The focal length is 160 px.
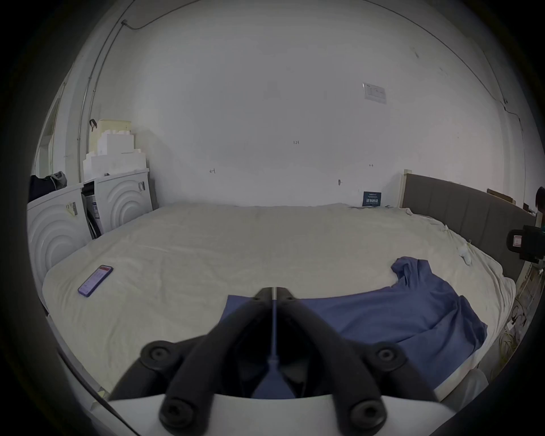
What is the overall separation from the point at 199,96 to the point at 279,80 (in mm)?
649

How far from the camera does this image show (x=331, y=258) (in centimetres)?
48.9

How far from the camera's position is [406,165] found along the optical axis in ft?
3.42

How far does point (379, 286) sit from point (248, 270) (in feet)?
1.22

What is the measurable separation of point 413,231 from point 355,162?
68.6 cm

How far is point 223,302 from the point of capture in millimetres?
327

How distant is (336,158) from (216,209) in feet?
3.07

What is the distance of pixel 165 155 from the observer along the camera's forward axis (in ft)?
3.73

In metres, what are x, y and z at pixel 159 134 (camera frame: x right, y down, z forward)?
(-1.011, -0.748, 1.073)

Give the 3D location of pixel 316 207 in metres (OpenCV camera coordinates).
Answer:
(0.298, -0.078, 1.089)

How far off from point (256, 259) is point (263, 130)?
0.95 m

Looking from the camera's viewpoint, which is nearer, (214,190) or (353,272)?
(353,272)

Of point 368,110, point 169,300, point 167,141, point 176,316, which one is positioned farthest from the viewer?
point 167,141

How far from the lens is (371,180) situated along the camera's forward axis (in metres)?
1.11

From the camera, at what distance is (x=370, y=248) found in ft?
1.73

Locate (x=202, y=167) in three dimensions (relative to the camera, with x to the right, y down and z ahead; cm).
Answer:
(-56.3, -40.6, 116.2)

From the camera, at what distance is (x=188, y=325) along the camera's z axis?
9.90 inches

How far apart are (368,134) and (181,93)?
1.58 meters

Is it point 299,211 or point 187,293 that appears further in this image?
point 299,211

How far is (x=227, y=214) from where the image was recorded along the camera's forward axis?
0.93m

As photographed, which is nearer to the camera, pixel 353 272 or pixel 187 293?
pixel 187 293

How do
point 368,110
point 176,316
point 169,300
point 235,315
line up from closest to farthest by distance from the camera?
point 235,315 < point 176,316 < point 169,300 < point 368,110

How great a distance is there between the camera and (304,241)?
0.61 m
